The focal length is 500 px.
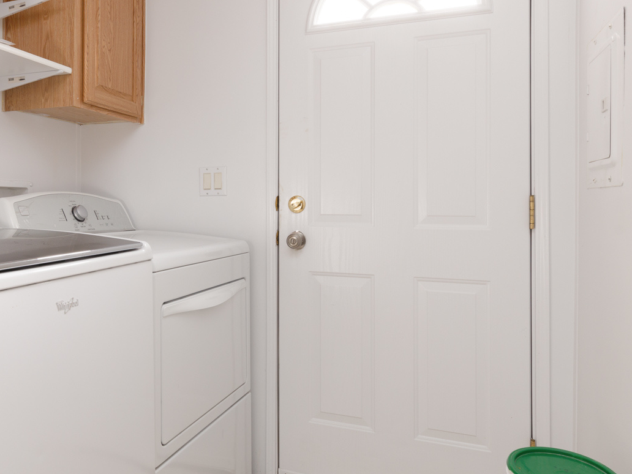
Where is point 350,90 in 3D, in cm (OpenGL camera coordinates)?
(12, 55, -189)

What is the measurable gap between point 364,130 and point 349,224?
35 cm

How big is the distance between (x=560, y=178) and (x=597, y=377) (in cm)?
63

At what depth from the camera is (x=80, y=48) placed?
1647 millimetres

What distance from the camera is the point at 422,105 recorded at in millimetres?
1835

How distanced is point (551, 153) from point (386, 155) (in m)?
0.52

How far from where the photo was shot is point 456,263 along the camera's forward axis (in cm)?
185

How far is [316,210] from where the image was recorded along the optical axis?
1.95m

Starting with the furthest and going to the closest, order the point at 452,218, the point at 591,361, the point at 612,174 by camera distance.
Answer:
1. the point at 452,218
2. the point at 591,361
3. the point at 612,174

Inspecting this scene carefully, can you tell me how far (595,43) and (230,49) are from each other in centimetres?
125

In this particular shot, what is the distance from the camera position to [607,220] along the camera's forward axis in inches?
54.5

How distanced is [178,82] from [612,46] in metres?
1.51

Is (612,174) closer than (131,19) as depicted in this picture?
Yes

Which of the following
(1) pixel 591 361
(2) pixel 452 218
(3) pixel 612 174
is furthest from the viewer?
(2) pixel 452 218

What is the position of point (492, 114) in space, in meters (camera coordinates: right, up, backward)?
(0.59, 0.42, -1.79)

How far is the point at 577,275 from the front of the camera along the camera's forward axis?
1.74 metres

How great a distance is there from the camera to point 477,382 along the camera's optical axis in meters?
1.85

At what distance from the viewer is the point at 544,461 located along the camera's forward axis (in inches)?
45.3

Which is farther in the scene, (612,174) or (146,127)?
(146,127)

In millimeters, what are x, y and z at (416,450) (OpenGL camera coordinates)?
(344, -758, -1906)

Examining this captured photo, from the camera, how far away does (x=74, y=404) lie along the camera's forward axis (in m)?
1.01

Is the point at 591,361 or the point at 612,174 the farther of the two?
the point at 591,361

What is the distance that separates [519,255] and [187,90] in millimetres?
1414
